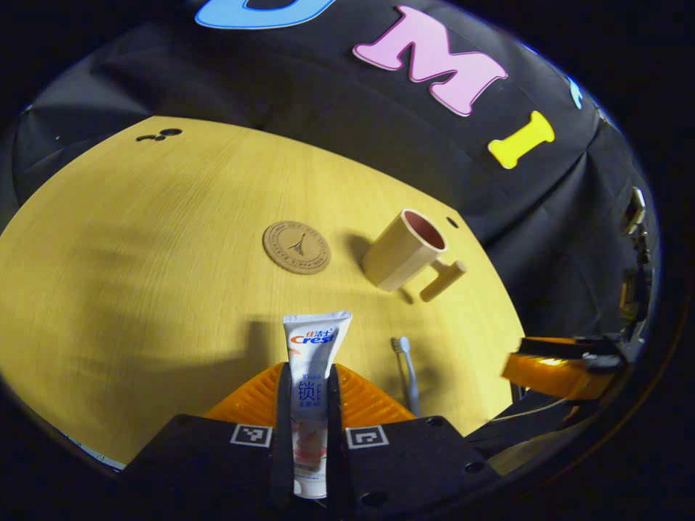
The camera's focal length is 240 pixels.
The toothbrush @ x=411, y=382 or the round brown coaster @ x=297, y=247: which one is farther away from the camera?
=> the round brown coaster
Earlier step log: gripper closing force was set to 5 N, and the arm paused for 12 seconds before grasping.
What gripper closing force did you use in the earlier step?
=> 5 N
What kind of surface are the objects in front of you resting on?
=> They are on a light yellowish wood-grain tabletop.
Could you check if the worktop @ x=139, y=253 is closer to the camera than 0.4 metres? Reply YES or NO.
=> YES
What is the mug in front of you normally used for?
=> Holding drinks
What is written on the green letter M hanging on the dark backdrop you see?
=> The M is pink, not green, and has no writing visible on it.
